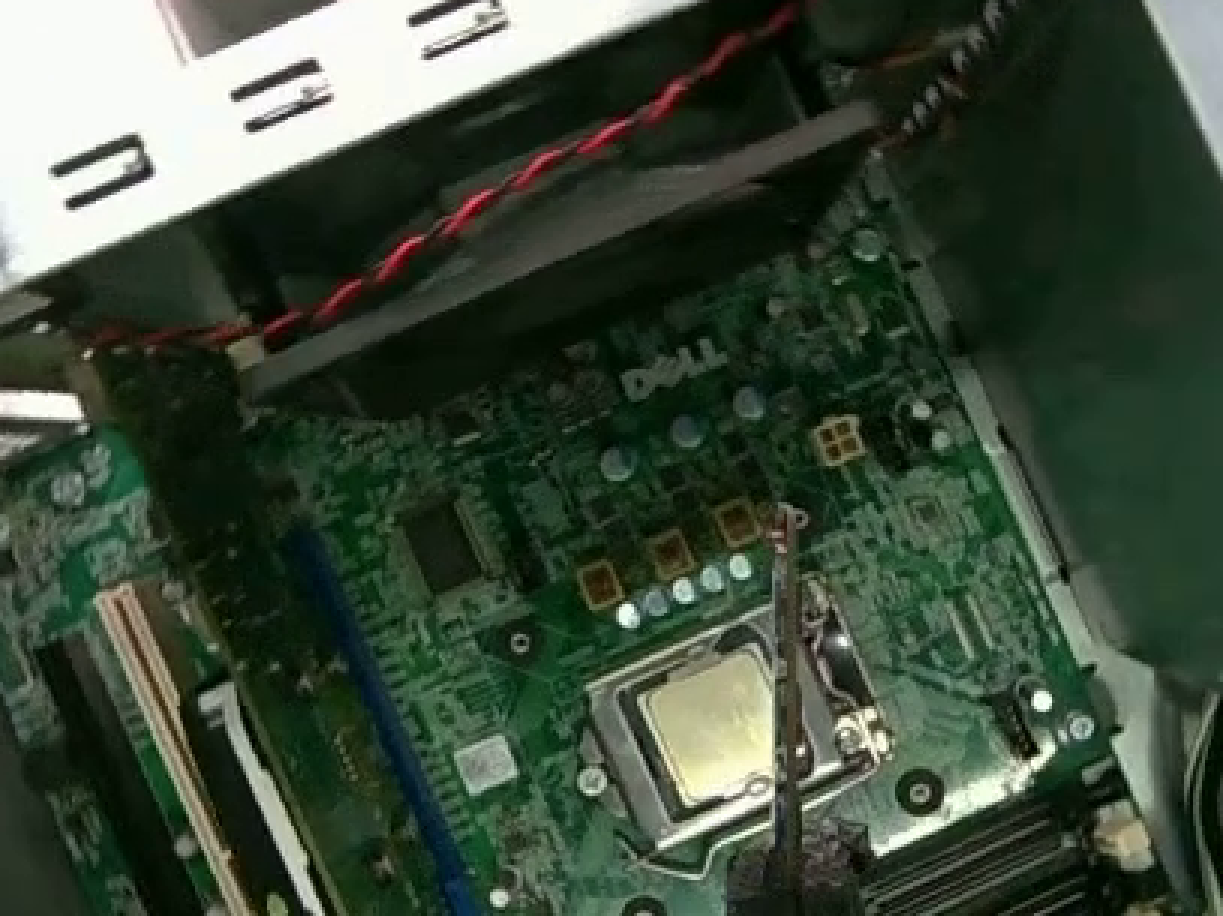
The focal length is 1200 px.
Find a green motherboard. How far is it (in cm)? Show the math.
Pixel: (485, 611)
Edges: (44, 785), (986, 441)
Size in pixels = sqrt((986 - 44)^2 + (785 - 441)^2) = 1003 px
Real size ≈ 24.5 cm
Distance = focal length * real size / size in pixels = 1200 * 24.5 / 1003 = 29.3 cm
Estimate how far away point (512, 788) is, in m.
0.292
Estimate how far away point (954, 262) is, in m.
0.288
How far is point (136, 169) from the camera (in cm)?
13.6
